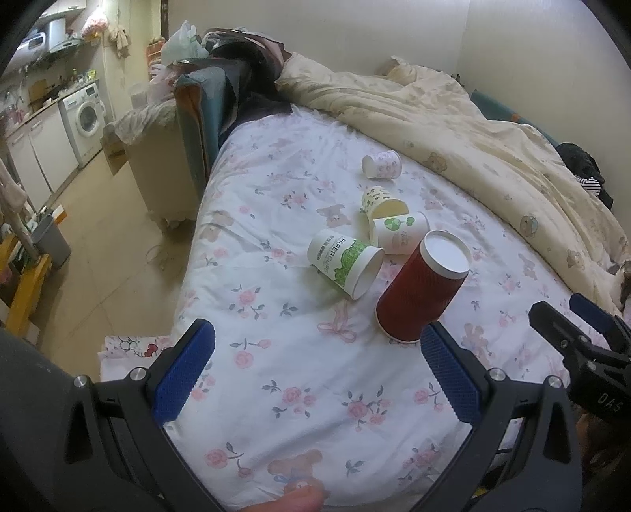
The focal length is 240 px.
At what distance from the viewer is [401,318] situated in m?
0.25

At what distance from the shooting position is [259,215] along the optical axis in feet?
1.25

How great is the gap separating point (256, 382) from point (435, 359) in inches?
7.34

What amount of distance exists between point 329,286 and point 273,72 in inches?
41.83

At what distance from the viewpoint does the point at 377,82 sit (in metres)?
1.03

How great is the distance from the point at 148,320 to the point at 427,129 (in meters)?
1.11

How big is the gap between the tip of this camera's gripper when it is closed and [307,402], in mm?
139

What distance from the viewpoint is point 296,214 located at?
40.4cm

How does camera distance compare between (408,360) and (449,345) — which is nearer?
(449,345)

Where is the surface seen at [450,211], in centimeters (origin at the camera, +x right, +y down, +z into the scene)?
(28.7, -8.8, 46.2)

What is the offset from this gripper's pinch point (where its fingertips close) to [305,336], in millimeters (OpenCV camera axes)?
(-13, 60, 132)

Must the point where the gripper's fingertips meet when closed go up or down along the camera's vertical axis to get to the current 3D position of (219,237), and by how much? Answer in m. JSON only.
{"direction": "up", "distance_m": 0.057}

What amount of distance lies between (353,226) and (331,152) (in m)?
0.26

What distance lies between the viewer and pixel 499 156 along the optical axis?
579 mm

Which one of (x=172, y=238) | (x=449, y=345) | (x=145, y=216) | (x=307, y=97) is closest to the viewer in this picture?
(x=449, y=345)

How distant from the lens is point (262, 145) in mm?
532

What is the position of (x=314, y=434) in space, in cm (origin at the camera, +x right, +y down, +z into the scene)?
(-0.2, 17.5, 18.6)

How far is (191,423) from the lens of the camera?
167mm

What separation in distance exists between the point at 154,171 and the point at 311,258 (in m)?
0.75

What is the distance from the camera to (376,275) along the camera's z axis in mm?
321

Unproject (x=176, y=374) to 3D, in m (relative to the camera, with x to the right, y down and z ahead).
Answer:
(-0.051, 0.044, 0.069)

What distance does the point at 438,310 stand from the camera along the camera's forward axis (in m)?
0.23

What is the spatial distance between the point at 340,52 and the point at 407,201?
4.395 feet

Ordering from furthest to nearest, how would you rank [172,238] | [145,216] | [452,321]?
[145,216] > [172,238] > [452,321]

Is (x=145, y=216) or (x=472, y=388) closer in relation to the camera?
(x=472, y=388)

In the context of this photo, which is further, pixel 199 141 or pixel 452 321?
pixel 199 141

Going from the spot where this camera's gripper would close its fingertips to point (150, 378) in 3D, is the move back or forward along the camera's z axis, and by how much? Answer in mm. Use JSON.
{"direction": "back", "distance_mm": 70}
